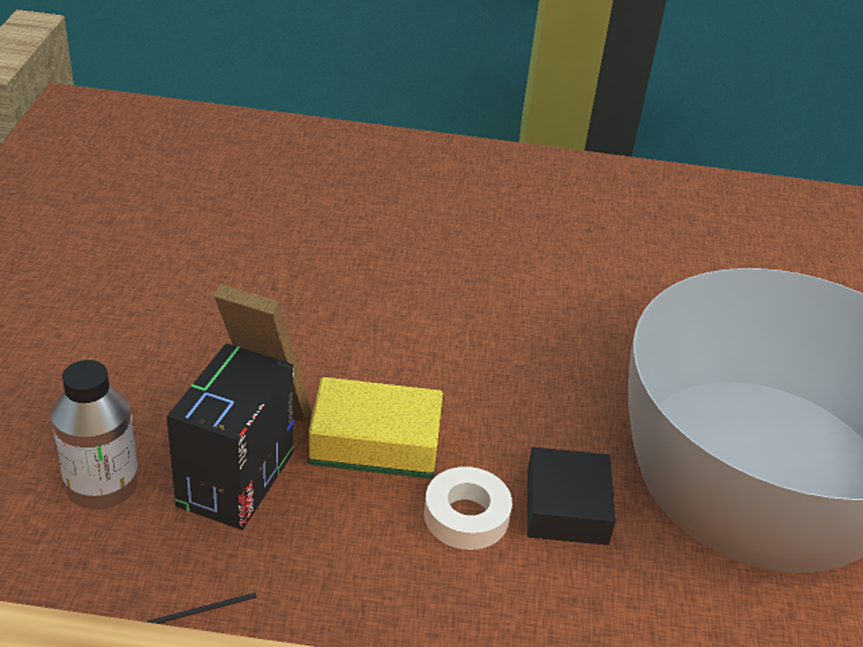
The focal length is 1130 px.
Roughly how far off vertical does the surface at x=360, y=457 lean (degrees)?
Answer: about 2 deg
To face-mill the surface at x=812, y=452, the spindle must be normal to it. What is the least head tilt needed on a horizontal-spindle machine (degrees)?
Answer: about 90 deg
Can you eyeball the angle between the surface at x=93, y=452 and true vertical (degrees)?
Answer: about 0 deg
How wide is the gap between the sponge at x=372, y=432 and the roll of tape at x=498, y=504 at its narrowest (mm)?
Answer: about 12 mm
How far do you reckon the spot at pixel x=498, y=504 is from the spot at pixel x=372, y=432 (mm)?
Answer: about 109 mm
